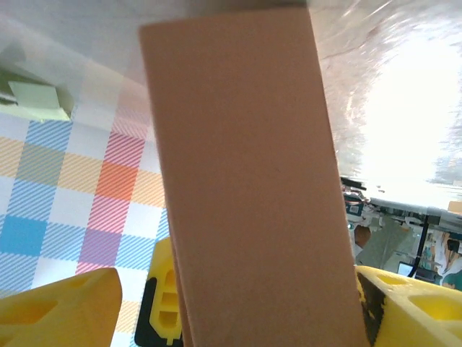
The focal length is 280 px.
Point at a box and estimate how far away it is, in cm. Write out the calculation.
Pixel: (245, 188)
Edge pixels: (165, 198), (337, 173)
Apparent size = √((337 − 165)² + (198 − 173)²) = 174 px
Real size ≈ 4.1 cm
Distance from the camera = focal length × real size ÷ apparent size = 280 × 4.1 ÷ 174 = 6.6 cm
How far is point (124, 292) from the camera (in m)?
0.751
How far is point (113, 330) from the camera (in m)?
0.090
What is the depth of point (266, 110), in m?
0.067
